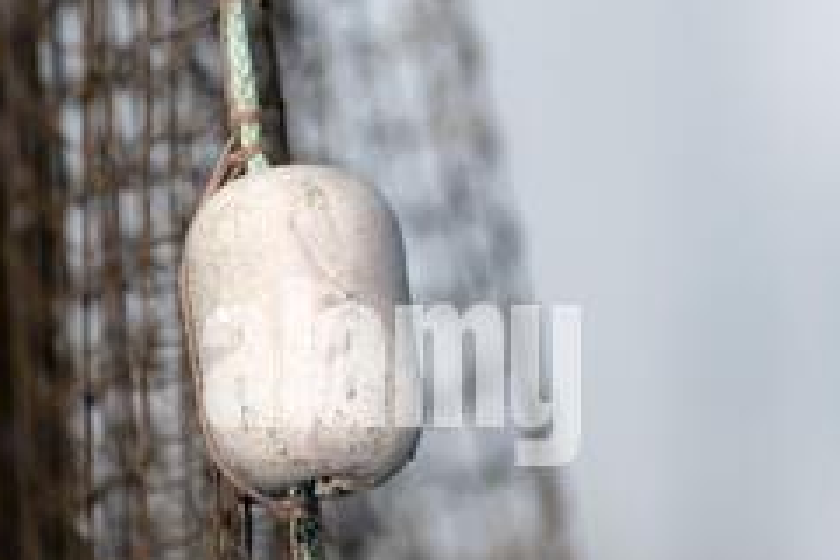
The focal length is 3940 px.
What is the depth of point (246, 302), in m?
1.11
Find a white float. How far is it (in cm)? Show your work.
Location: (302, 330)
Endpoints: (278, 166), (323, 491)
Span in the image = √((323 − 278)² + (491 − 166)²) = 328 px
Actual span ≈ 9.3 cm
Distance from the camera = focal length × actual span ÷ span in the image = 3940 × 9.3 ÷ 328 = 111.7 cm
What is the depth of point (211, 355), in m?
1.13
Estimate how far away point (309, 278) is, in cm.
110.6
